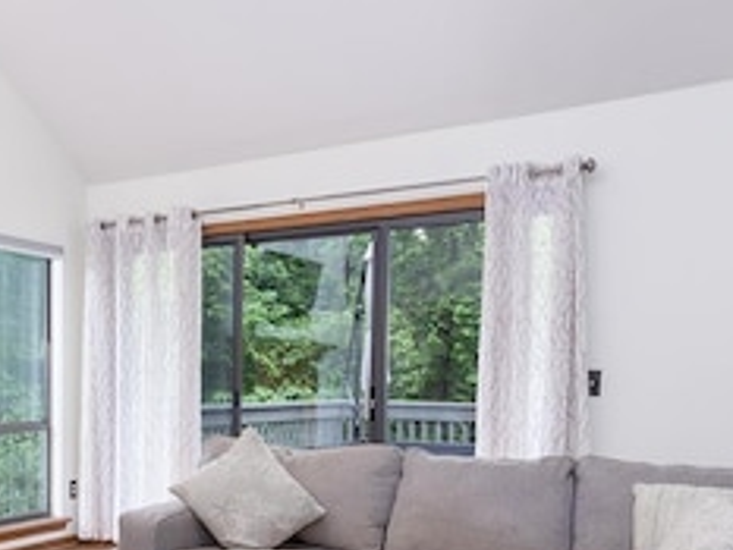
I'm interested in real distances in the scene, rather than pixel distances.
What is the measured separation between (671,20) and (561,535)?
7.41 feet

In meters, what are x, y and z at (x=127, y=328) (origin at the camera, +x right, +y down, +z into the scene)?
(-1.51, 0.33, 5.33)

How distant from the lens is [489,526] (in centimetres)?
320

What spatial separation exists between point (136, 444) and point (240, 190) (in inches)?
66.2

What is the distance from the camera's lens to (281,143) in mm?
5137

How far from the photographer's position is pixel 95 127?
5.23 metres

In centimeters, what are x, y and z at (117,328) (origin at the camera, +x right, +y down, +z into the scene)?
(-158, 33, 533)

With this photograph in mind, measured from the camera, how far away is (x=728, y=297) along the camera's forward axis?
4.36 metres

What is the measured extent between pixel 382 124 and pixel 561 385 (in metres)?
1.63

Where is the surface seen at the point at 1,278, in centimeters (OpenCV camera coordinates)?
(-223, 0, 504)

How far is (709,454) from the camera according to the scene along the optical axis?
14.1ft

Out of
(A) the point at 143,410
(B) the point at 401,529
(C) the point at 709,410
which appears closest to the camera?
(B) the point at 401,529

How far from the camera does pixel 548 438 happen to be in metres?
4.37

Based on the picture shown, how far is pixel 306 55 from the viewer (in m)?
4.59

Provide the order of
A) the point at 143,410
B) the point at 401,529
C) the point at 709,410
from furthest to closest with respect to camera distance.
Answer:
the point at 143,410 > the point at 709,410 > the point at 401,529

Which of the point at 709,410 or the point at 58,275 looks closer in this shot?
the point at 709,410

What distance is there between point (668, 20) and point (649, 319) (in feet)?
4.14

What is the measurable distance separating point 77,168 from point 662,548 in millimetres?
4235

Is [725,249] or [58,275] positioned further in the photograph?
[58,275]

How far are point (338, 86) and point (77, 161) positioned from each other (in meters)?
1.88

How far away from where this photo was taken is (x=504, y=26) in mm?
4341

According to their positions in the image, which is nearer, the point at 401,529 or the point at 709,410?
the point at 401,529

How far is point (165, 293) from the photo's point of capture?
17.4ft
